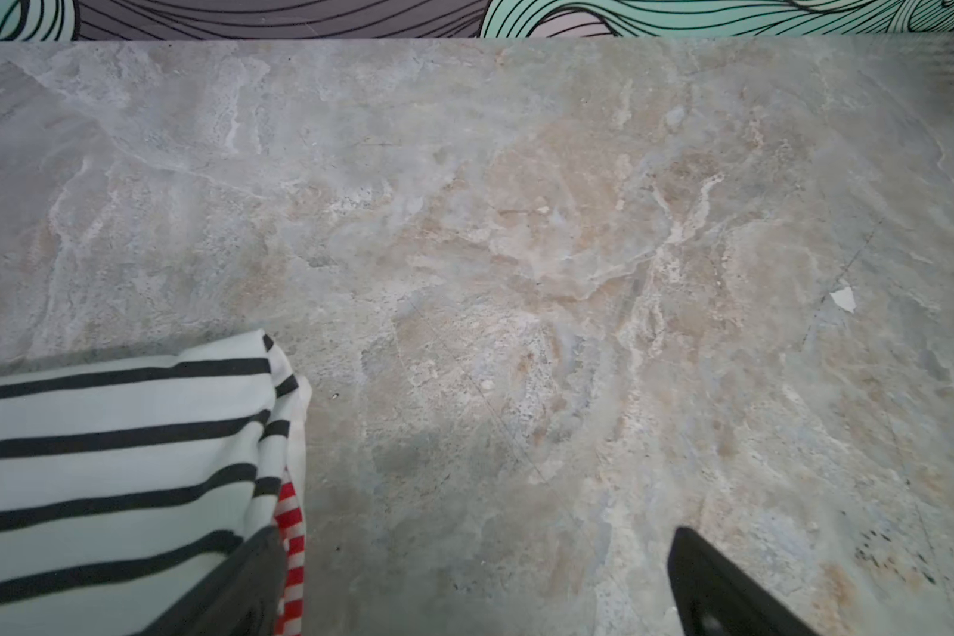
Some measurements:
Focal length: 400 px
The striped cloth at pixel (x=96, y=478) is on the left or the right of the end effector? left
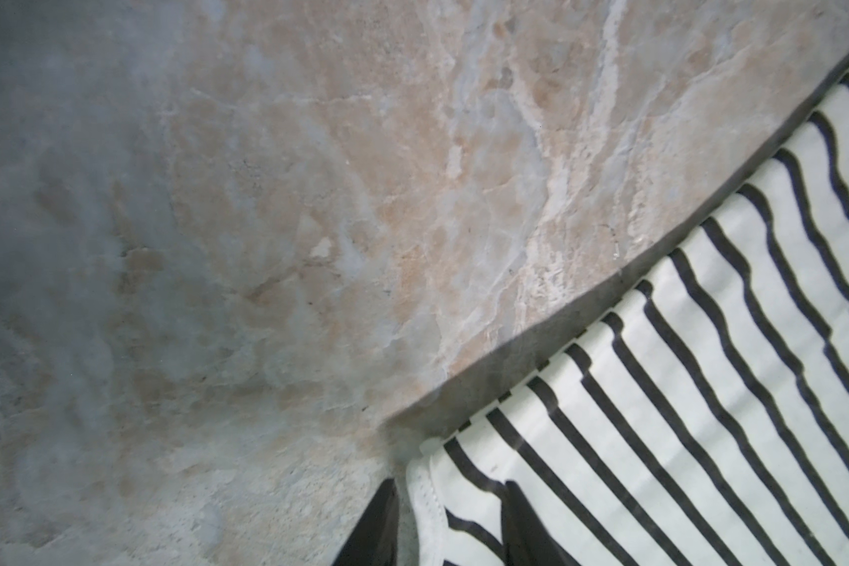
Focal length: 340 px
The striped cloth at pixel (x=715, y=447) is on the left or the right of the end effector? right
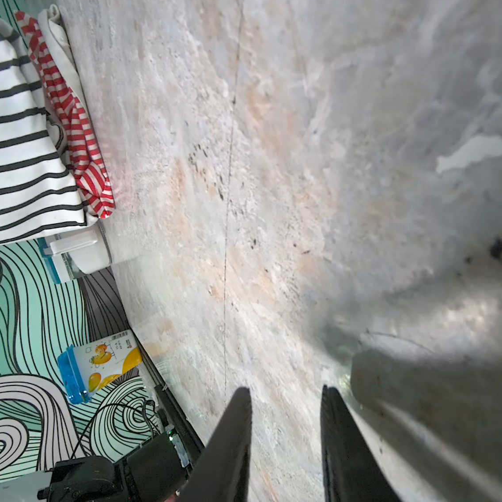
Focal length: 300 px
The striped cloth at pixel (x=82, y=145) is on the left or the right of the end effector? left
